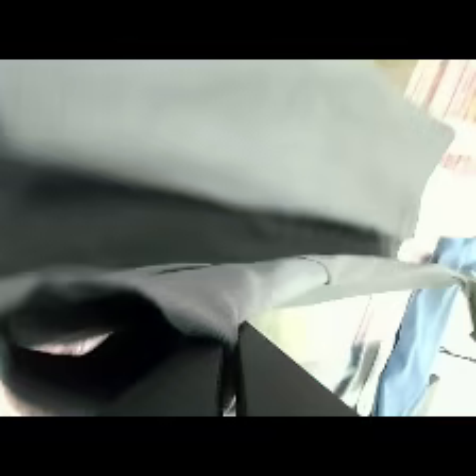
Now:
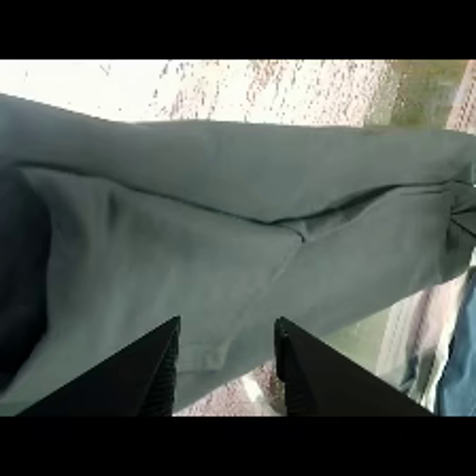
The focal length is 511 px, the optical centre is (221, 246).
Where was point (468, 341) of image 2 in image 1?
[414, 331]
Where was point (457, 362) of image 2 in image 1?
[401, 352]
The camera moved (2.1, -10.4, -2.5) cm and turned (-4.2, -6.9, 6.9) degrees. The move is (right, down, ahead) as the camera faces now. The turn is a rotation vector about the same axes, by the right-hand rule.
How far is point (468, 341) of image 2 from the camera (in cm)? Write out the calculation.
In image 1: (414, 331)
Lens distortion: small
With the camera's turn undone = (414, 331) rotated by (4.2, 6.9, -6.9) degrees = (493, 268)
Disparity in y = 268 - 341 = -73 px
Pixels from centre = 268 - 246 = 22 px
Depth = (focal length · move down - pixels from centre · move ahead) / disparity = (511 · (-10.4) - 22 · (-2.5)) / (-73) = (-5314.4 - (-55)) / (-73) = -5259.4 / (-73) = 72.0 cm
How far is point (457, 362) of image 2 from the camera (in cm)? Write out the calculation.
In image 1: (401, 352)
Lens distortion: small
With the camera's turn undone = (401, 352) rotated by (4.2, 6.9, -6.9) degrees = (481, 291)
Disparity in y = 291 - 362 = -71 px
Pixels from centre = 291 - 246 = 45 px
Depth = (focal length · move down - pixels from centre · move ahead) / disparity = (511 · (-10.4) - 45 · (-2.5)) / (-71) = (-5314.4 - (-112.5)) / (-71) = -5201.9 / (-71) = 73.3 cm
